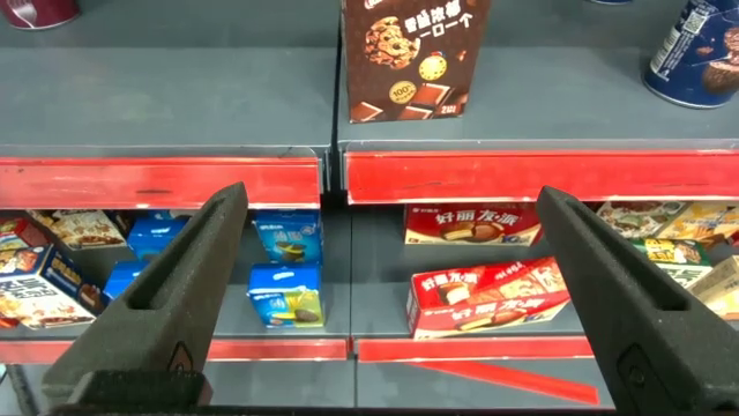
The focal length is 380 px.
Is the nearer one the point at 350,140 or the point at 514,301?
the point at 350,140

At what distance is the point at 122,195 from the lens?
10.20 inches

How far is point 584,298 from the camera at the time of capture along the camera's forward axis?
0.097m

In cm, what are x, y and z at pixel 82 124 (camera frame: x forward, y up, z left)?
(26.9, 5.8, 20.4)

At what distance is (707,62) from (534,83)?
0.371 feet

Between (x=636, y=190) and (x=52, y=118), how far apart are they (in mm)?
435

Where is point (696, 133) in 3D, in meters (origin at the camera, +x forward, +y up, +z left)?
(0.277, 0.053, -0.241)

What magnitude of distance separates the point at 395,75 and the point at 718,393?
0.221 metres

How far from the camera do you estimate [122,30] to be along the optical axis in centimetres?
35.3

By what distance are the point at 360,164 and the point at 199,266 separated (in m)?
0.182

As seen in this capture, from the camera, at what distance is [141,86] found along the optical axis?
0.981 ft

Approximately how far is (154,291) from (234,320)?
52.0 centimetres

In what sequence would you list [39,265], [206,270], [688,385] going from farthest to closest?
1. [39,265]
2. [206,270]
3. [688,385]

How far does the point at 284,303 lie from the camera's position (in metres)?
0.505

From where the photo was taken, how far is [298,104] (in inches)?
11.35

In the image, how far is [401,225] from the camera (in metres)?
0.687

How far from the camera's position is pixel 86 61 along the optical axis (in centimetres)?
31.9

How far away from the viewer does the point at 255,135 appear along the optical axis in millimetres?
264

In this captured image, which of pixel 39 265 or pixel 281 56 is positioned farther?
pixel 39 265

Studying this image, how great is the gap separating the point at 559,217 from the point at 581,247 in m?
0.013

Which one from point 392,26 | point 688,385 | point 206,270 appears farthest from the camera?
point 392,26

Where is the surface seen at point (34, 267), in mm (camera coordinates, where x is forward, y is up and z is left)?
(467, -77, 414)

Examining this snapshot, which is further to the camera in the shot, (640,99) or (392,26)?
(640,99)
